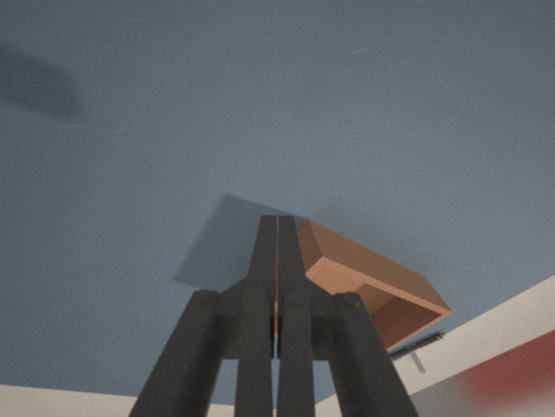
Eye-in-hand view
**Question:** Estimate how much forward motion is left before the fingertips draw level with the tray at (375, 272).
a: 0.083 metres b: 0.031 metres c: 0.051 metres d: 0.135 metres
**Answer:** c

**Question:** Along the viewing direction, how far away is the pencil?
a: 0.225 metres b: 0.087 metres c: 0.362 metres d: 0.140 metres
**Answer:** c

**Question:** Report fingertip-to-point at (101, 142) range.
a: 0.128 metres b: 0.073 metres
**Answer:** a

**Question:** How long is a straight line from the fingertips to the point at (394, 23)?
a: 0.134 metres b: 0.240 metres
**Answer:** a

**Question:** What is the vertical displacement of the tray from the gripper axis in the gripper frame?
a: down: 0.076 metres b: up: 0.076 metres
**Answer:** a

